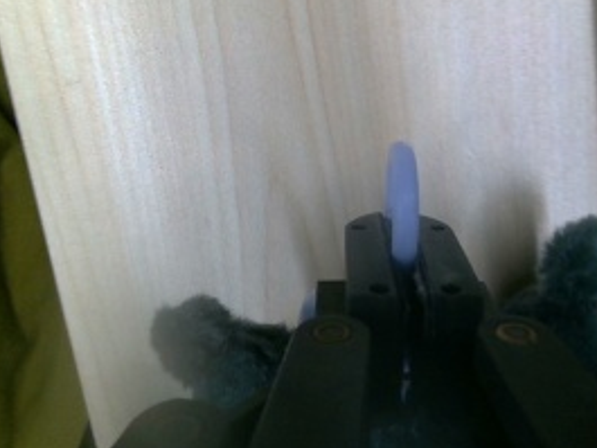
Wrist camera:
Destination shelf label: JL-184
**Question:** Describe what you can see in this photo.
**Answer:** A black gripper is seen from above, holding a smooth, rounded bluish-purple object over a pale wood-grain surface. Dark, fuzzy greenish things sit on either side of the gripper. A strip of olive-green material runs along the left edge.

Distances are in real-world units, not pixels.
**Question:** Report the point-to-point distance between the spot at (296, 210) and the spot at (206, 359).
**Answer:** about 4.6 centimeters

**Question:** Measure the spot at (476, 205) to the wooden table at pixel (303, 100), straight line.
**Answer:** about 5.2 centimeters

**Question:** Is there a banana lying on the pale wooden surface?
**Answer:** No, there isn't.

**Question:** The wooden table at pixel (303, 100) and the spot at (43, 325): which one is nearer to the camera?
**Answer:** the wooden table at pixel (303, 100)

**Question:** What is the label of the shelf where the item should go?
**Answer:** JL-184

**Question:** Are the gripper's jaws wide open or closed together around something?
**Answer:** The jaws are closed together around a bluish-purple object.

